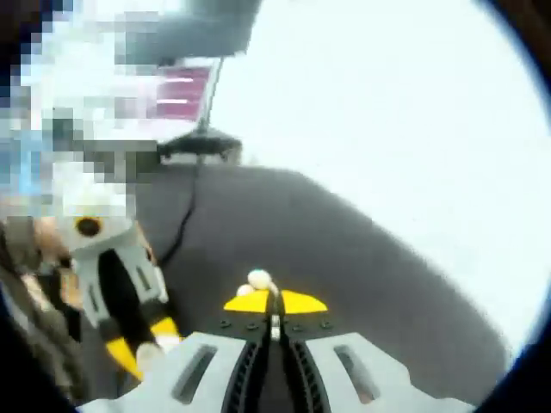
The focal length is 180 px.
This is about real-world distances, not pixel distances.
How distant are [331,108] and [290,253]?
1.977 feet

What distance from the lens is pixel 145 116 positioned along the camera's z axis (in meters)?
0.490

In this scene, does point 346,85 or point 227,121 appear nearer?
point 346,85

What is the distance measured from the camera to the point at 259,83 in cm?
98.0

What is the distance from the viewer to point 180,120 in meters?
0.515

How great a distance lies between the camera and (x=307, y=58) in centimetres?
65.0

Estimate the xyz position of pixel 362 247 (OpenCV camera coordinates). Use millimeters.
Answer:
(195, 89, 372)

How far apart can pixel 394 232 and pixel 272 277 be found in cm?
44.3

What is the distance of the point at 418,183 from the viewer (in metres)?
0.400

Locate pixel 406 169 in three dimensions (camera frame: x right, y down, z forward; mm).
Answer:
(385, -114, 429)

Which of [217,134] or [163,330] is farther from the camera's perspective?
[217,134]

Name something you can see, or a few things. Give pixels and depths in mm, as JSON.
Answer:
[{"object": "earphone", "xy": [258, 280], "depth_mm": 120}]

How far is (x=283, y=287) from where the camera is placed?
8.92 inches

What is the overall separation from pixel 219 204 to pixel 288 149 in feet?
1.924

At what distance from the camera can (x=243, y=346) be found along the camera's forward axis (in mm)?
49

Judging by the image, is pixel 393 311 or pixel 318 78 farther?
pixel 318 78

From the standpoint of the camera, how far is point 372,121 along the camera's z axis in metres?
0.495

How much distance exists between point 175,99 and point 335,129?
0.607 meters
